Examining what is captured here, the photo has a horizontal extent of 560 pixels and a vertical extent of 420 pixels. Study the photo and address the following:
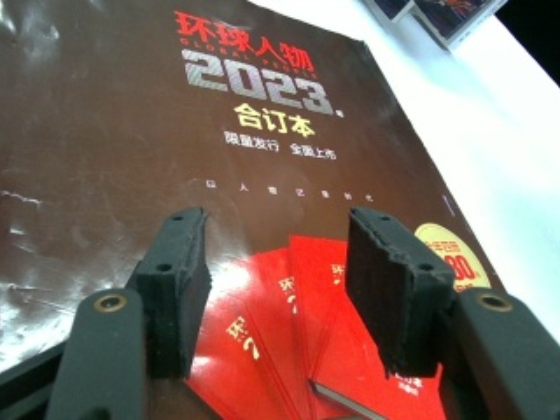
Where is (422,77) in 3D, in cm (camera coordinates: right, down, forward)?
(10.8, -10.1, 30.1)

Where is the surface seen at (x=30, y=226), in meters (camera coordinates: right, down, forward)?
(-0.064, 0.004, 0.091)

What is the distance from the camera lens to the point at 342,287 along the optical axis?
5.41 inches

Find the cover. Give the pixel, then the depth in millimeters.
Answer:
(165, 139), 131 millimeters

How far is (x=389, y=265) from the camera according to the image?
0.078 meters

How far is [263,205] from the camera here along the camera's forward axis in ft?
0.456

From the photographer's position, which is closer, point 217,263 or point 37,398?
point 37,398

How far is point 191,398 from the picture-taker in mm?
92

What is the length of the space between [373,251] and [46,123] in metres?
0.100

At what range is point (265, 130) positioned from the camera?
163 millimetres

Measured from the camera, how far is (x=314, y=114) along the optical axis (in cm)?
19.0

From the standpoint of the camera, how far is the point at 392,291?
7.7 centimetres

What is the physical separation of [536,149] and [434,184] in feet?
0.637

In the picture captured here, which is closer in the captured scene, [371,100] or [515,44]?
[371,100]

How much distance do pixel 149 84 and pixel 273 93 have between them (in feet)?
0.203

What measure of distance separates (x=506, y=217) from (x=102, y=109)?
0.234 m

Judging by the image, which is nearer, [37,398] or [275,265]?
[37,398]

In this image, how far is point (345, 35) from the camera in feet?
0.864
